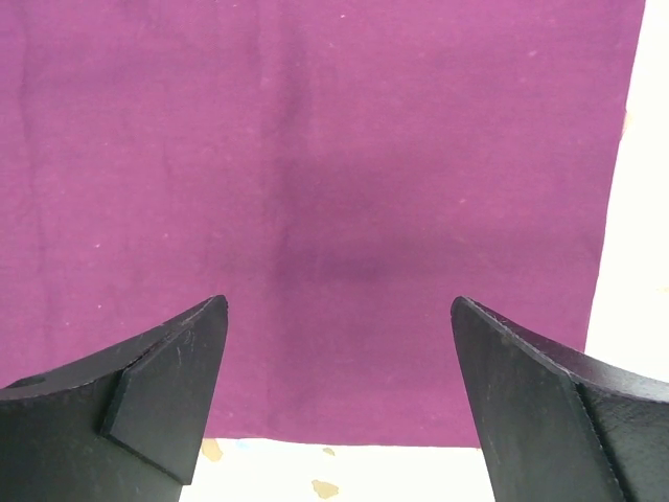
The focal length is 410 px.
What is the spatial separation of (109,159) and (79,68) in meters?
0.047

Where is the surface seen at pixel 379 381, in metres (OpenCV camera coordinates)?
(0.022, 0.073, 0.242)

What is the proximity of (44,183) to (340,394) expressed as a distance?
20.4cm

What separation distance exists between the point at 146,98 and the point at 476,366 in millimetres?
202

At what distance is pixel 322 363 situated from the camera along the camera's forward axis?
24.1 cm

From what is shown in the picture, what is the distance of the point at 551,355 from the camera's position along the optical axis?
0.295ft

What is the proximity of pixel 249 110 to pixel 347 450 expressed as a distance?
0.209m

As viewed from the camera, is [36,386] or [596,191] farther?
[596,191]

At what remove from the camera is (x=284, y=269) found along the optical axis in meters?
0.229

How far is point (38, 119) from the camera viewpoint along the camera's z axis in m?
0.214

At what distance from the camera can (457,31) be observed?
0.657 feet

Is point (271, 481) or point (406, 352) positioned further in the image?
point (271, 481)

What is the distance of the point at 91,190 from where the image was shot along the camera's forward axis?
22.3cm

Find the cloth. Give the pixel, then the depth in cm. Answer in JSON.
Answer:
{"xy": [314, 158], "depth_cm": 21.5}

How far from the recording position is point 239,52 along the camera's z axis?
0.205m

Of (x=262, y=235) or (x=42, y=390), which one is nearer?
(x=42, y=390)

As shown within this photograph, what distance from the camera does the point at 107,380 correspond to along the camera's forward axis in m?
0.076

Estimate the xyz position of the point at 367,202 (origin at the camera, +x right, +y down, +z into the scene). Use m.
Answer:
(0.013, -0.029, 0.219)
